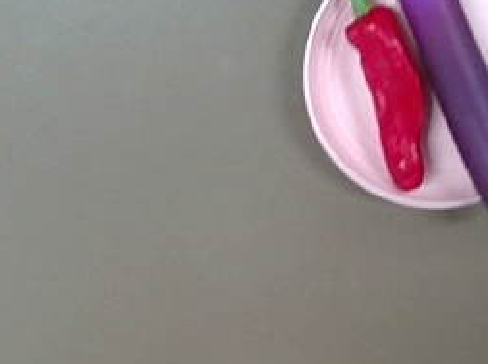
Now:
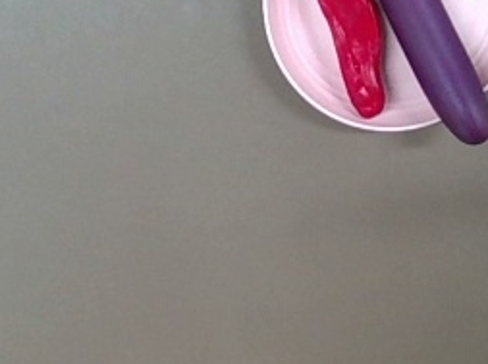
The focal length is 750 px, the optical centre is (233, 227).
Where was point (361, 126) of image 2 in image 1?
[397, 199]
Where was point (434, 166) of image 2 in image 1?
[472, 246]
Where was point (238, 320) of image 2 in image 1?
out of view
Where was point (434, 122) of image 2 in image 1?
[475, 201]
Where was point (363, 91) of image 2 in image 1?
[402, 164]
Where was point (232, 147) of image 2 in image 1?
[260, 207]
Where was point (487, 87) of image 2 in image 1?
out of view
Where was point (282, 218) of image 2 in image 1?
[307, 284]
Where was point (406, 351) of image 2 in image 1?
out of view
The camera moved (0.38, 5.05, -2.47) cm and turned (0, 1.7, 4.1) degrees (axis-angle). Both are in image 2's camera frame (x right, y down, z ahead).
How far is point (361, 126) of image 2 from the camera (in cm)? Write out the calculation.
Match in image 1: (397, 199)
Lens distortion: small
Corrected for the turn = (397, 199) rotated by (0, -1.7, -4.1) degrees = (371, 188)
Disparity in y = 188 - 126 = 62 px
Pixels from centre = 188 - 227 = -39 px
Depth = (focal length * move down - pixels from centre * move ahead) / disparity = (750 * 5.05 - (-39) * (-2.47)) / 62 = (3787.5 - 96.33) / 62 = 3691.17 / 62 = 59.5 cm
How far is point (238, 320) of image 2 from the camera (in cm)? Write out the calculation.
Match in image 1: out of view, so can't triangulate
Estimated depth ≈ 67.2 cm
